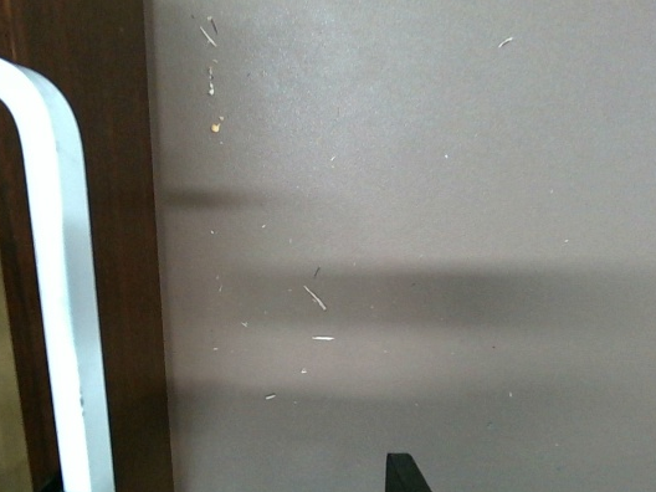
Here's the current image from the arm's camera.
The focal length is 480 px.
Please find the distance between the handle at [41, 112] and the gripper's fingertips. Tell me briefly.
12.3 cm in a straight line.

